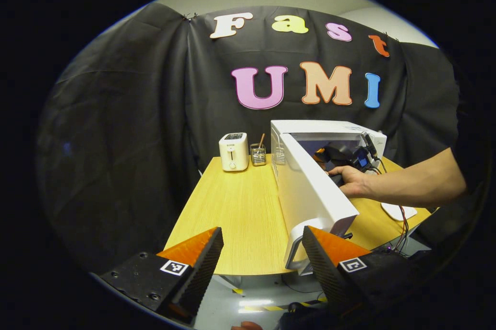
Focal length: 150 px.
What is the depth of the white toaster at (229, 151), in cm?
72.3
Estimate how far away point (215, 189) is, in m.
0.589
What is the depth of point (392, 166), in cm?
66.8
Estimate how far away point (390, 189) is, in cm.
20.4
